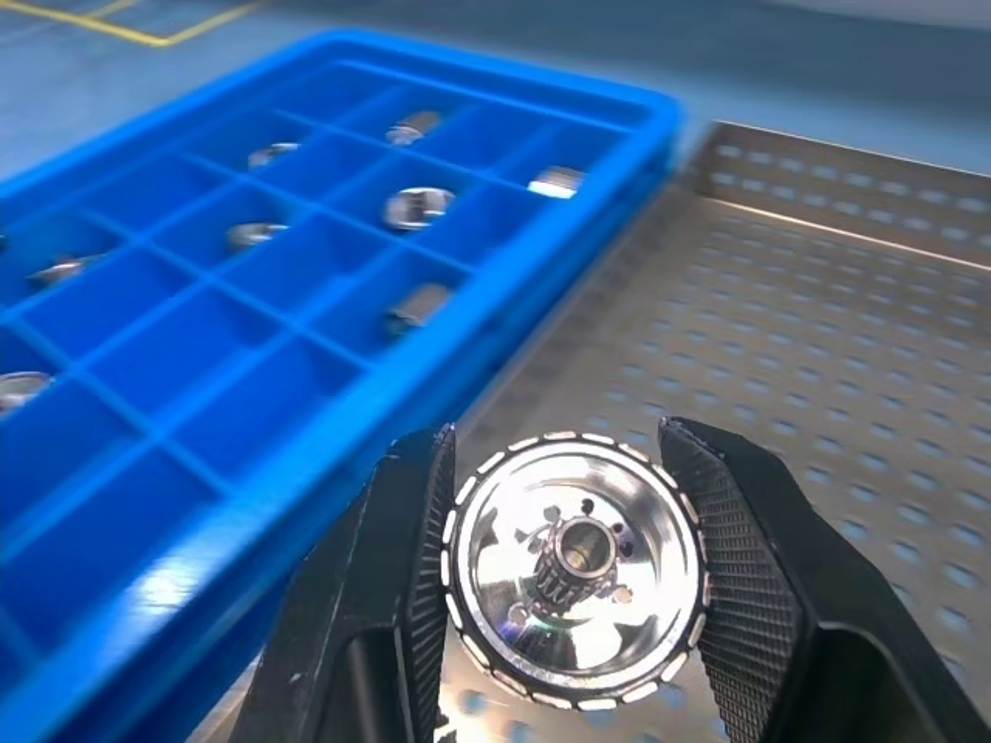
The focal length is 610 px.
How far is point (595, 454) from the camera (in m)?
0.090
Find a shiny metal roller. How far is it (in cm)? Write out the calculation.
Position in the image: (525, 525)
Endpoints: (576, 434), (576, 709)
Span in pixels = 709 - 434 = 275 px
Physical span ≈ 3.7 cm
Depth = focal length × physical span / span in pixels = 610 × 3.7 / 275 = 8.2 cm
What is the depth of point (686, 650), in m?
0.077
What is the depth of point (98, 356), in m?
0.218
